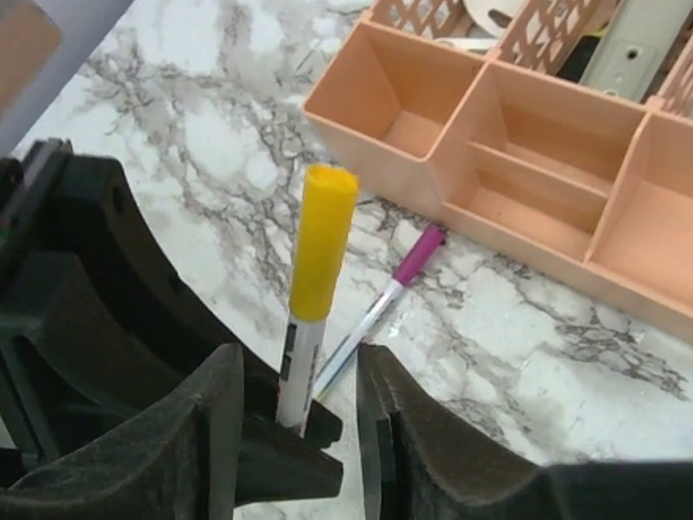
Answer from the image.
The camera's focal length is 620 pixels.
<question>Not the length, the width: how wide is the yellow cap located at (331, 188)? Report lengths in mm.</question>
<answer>Around 11mm, I'd say.</answer>
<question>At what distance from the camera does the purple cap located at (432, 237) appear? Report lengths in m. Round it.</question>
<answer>About 0.37m from the camera.</answer>
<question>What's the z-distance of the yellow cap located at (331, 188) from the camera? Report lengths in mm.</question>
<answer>Depth: 133mm.</answer>
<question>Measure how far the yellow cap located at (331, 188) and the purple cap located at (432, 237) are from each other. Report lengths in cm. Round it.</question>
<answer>Close to 25cm.</answer>
